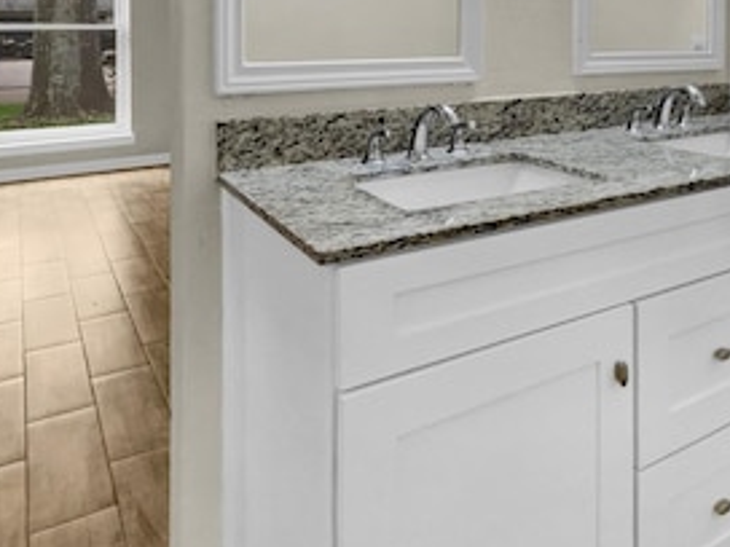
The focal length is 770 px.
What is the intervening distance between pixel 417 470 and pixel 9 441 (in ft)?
5.76

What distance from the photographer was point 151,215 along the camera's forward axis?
16.7 ft

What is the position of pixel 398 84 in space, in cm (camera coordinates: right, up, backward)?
(8, 42, -165)

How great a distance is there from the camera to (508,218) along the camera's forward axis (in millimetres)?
1094

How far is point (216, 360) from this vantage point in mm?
1555

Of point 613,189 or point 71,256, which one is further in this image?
point 71,256

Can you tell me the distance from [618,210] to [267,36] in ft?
2.54

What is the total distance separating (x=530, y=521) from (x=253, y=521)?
1.82ft

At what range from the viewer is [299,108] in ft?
5.14

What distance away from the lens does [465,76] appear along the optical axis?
1.71 metres

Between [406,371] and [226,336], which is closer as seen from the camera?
[406,371]

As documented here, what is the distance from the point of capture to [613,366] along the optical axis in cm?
124

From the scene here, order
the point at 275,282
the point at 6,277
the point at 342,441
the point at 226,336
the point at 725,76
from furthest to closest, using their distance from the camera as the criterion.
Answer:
1. the point at 6,277
2. the point at 725,76
3. the point at 226,336
4. the point at 275,282
5. the point at 342,441

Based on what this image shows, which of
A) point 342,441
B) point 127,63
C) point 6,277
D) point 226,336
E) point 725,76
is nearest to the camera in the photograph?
point 342,441

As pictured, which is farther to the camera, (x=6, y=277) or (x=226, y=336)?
(x=6, y=277)

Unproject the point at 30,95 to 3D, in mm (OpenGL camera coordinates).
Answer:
(-2533, 1429, -6388)

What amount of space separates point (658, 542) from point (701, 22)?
1475 millimetres

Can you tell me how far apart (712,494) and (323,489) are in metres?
0.81

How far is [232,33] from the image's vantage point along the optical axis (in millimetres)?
1462

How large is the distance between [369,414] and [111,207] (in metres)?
4.64

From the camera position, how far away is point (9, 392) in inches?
110

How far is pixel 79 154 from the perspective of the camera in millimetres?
6380

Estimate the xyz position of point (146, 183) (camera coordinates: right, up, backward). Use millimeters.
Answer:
(-1579, 706, -6065)
